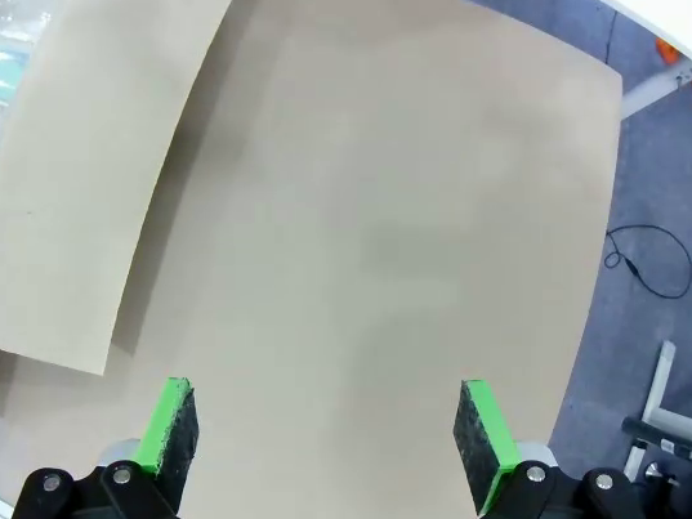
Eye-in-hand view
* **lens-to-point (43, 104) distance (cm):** 27.3
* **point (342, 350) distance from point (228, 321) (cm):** 9.2
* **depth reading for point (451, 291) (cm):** 37.1
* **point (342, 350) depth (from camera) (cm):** 36.1
